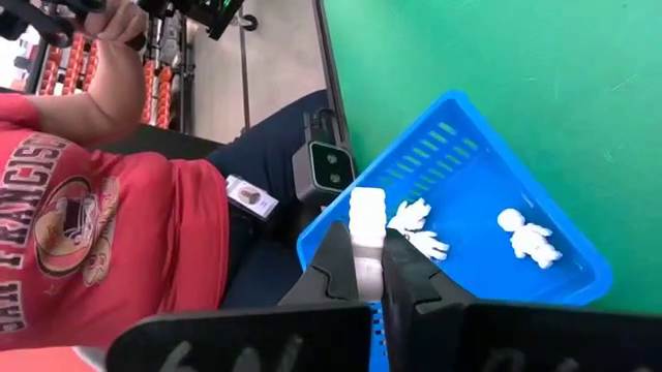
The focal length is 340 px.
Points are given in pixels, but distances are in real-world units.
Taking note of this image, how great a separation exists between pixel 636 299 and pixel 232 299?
518 mm

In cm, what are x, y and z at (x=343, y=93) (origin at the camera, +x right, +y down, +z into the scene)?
(1.2, -9.5, 34.0)

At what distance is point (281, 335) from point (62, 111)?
0.73 meters

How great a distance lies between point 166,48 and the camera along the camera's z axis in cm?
337.3

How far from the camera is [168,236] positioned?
54.3cm

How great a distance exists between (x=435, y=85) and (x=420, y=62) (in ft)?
0.10

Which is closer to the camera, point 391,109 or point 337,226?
point 337,226

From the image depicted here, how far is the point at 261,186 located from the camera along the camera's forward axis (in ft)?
2.04

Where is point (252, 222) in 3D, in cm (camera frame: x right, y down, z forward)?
(-14.5, 6.5, 61.2)

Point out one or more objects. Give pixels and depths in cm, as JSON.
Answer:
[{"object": "red shirt", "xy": [103, 238], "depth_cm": 49.9}]

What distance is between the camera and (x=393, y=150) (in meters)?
0.20

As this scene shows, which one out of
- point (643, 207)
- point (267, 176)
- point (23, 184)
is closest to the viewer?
point (643, 207)

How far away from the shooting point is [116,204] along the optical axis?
51.9cm

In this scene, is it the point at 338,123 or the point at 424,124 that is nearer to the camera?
the point at 424,124

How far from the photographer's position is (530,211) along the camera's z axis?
0.18 m

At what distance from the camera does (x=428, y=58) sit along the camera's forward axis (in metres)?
0.27

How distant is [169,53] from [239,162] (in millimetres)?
3320

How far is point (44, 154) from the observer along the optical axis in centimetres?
49.6
